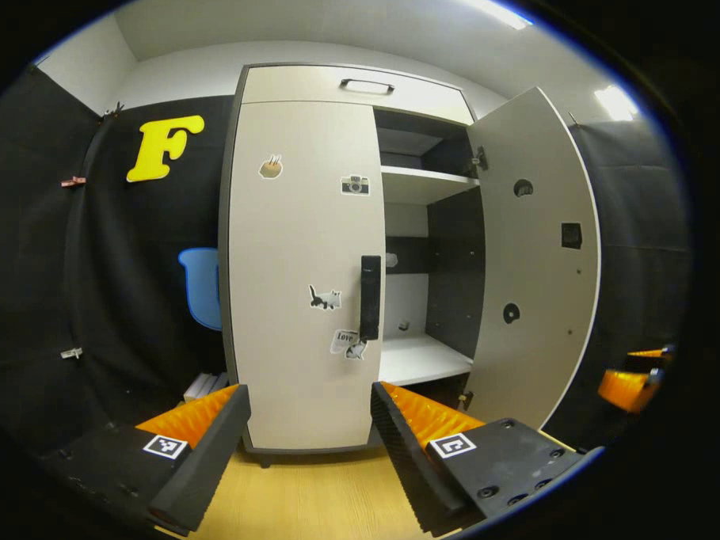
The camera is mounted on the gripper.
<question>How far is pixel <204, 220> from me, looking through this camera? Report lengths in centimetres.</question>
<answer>68.7</answer>
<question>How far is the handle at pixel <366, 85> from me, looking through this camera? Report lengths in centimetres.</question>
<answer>41.2</answer>
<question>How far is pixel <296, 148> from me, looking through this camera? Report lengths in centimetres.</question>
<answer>37.8</answer>
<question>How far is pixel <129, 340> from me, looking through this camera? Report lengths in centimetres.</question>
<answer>59.5</answer>
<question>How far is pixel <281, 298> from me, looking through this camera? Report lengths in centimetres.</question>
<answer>38.6</answer>
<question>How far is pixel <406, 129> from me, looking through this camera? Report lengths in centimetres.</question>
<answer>52.8</answer>
